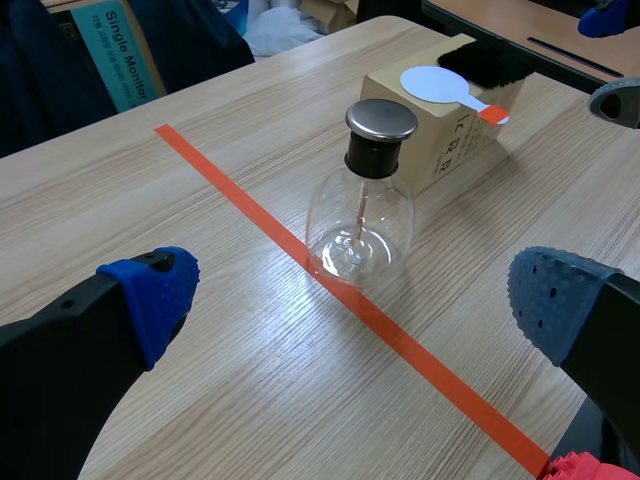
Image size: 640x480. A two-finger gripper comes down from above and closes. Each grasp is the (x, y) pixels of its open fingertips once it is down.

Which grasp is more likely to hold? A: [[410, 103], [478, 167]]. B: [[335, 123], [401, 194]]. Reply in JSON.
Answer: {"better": "B", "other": "misses"}

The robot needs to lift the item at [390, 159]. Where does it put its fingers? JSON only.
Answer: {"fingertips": [[330, 141], [420, 169]]}

